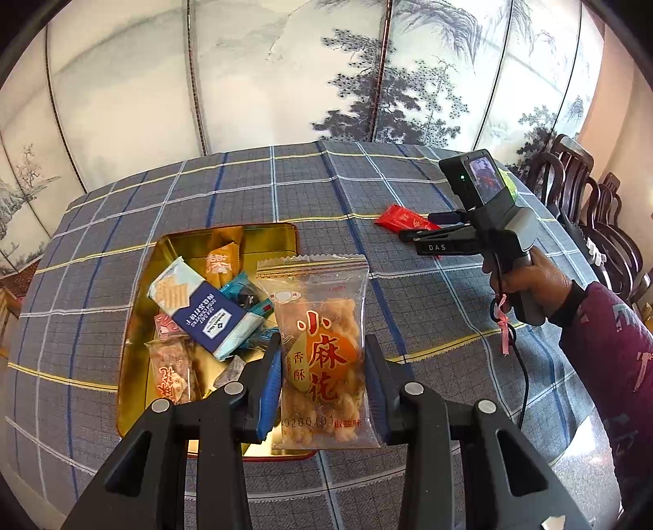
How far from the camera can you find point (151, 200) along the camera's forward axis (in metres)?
0.386

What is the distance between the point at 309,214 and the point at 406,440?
339mm

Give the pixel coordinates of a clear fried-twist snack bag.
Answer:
(320, 363)

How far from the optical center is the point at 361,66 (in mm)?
487

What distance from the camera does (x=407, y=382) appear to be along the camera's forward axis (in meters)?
0.081

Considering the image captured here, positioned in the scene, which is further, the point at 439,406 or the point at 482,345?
the point at 482,345

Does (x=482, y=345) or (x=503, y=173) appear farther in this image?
(x=503, y=173)

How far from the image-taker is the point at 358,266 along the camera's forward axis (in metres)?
0.124

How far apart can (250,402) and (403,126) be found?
833 mm

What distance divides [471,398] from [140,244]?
493 millimetres

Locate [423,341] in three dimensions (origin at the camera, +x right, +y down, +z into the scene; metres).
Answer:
(0.107, 0.070, 0.252)

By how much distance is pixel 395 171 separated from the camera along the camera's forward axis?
47.0cm

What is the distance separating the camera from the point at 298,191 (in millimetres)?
403

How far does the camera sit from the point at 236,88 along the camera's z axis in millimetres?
485

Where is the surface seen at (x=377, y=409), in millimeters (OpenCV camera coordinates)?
(19, 46, 79)

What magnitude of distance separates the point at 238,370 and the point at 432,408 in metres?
0.172

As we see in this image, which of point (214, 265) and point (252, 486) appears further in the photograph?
point (214, 265)

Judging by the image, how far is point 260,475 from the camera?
0.163 m
